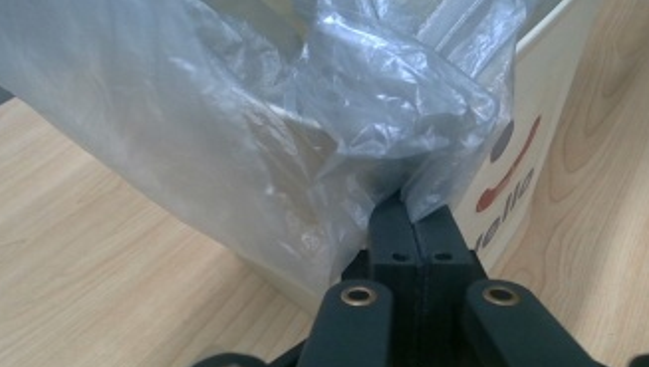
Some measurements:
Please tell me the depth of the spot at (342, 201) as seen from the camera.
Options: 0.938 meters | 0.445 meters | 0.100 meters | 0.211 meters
0.100 meters
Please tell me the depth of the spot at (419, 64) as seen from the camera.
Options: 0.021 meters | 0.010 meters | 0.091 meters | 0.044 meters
0.091 meters
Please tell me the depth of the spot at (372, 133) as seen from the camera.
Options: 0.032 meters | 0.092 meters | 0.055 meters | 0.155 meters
0.092 meters
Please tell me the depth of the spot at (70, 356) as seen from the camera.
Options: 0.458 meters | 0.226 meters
0.226 meters
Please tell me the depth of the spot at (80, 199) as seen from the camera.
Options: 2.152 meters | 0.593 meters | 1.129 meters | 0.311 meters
0.311 meters
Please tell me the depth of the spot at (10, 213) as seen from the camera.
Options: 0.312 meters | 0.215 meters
0.312 meters
